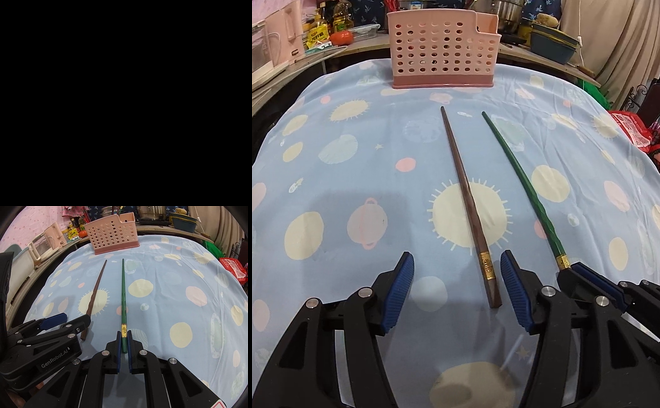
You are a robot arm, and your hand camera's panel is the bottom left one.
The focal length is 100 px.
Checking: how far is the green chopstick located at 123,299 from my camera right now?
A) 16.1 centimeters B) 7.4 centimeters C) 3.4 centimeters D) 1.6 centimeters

A

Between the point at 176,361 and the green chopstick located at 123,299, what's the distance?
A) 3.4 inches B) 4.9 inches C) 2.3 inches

B

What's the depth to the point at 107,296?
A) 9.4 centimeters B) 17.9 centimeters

B

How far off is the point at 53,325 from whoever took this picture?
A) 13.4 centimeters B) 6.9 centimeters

A

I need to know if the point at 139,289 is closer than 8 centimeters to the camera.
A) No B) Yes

A

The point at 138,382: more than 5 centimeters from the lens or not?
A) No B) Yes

B

